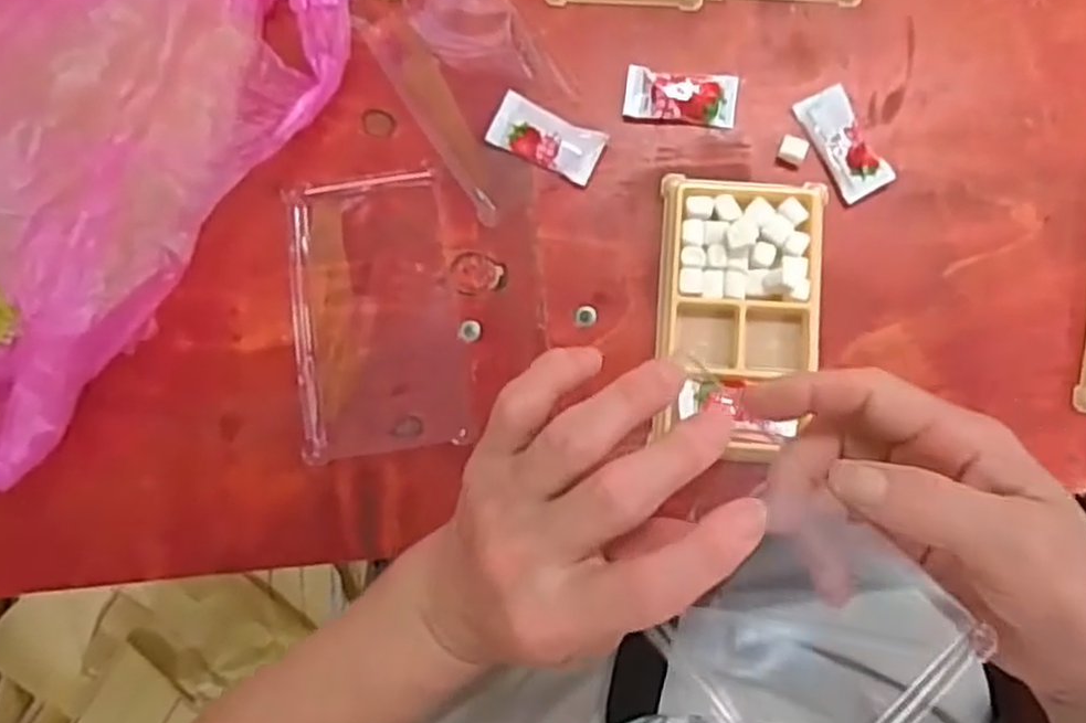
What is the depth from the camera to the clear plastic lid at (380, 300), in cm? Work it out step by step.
Edges: (365, 178), (391, 453)
Real size across the view ~ 13.7 cm
Size in the image = sqrt((391 - 365)**2 + (453 - 178)**2) = 276 px
Focal length ~ 830 px
Depth = focal length * real size / size in the image = 830 * 13.7 / 276 = 41.2 cm
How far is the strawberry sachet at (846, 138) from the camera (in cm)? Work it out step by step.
Edges: (816, 92), (873, 195)
Real size across the view ~ 5.9 cm
Size in the image = sqrt((873 - 816)**2 + (195 - 92)**2) = 118 px
Depth = focal length * real size / size in the image = 830 * 5.9 / 118 = 41.5 cm
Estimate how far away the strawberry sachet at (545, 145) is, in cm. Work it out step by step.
Edges: (494, 113), (598, 163)
Real size across the view ~ 5.9 cm
Size in the image = sqrt((598 - 494)**2 + (163 - 113)**2) = 115 px
Depth = focal length * real size / size in the image = 830 * 5.9 / 115 = 42.6 cm
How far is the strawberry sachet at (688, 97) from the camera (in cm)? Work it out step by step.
Edges: (624, 92), (736, 105)
Real size across the view ~ 5.8 cm
Size in the image = sqrt((736 - 624)**2 + (105 - 92)**2) = 113 px
Depth = focal length * real size / size in the image = 830 * 5.8 / 113 = 42.6 cm
